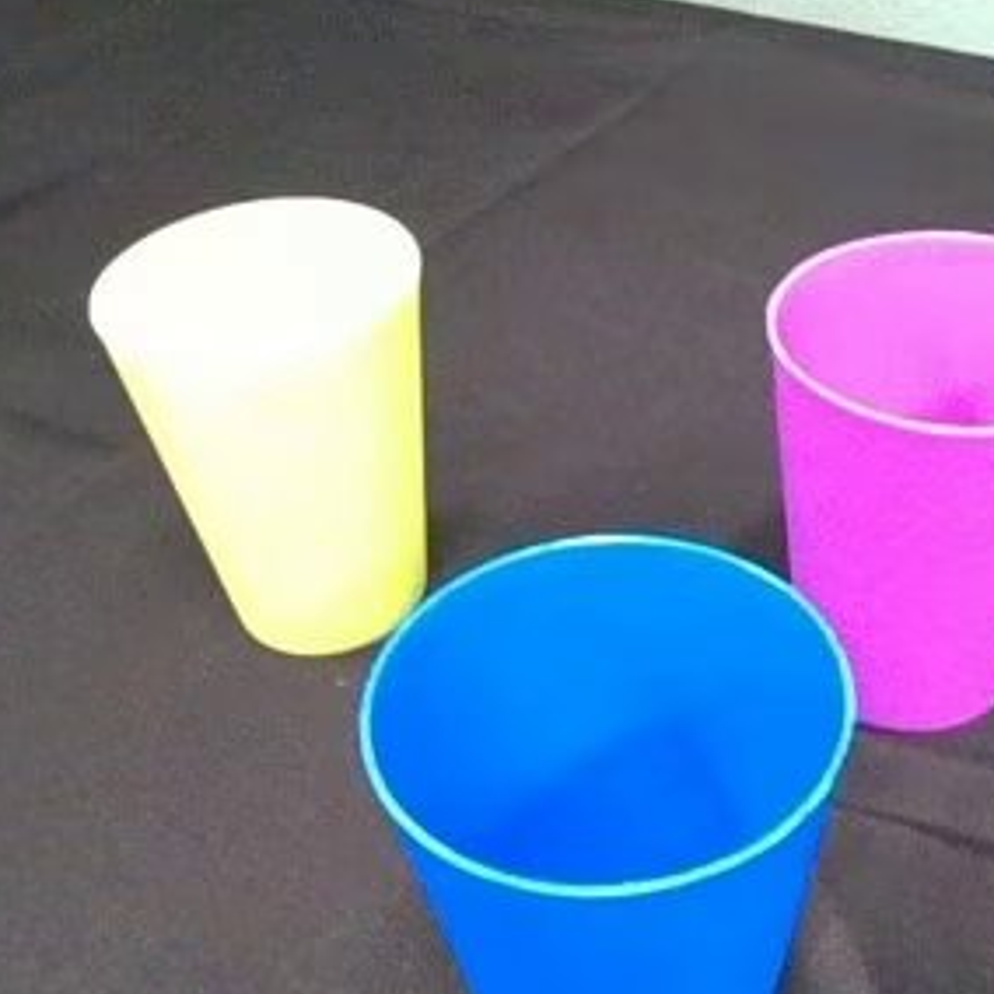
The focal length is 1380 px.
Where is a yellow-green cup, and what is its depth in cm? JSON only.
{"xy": [302, 460], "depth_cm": 26.3}
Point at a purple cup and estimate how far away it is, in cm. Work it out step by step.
Pixel: (953, 372)
Edge pixels: (947, 232), (993, 706)
Size in the image = sqrt((993 - 947)**2 + (706 - 232)**2) = 476 px
True size ~ 9.3 cm
Distance = focal length * true size / size in the image = 1380 * 9.3 / 476 = 27.0 cm
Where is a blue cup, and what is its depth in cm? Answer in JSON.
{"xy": [603, 726], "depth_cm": 22.3}
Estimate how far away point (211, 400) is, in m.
0.251
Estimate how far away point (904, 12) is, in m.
0.815
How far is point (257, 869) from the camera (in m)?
0.267
